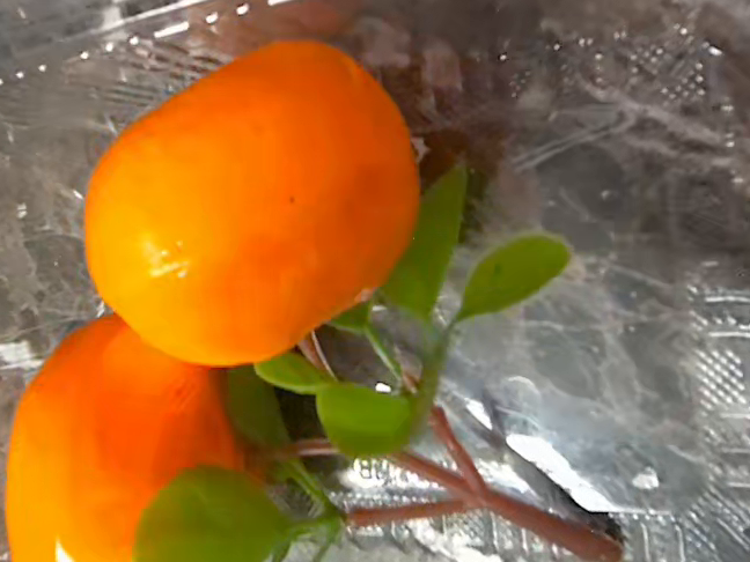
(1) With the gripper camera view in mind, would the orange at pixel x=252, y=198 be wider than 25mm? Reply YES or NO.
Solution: YES
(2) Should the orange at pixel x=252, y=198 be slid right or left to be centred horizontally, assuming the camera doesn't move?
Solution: right
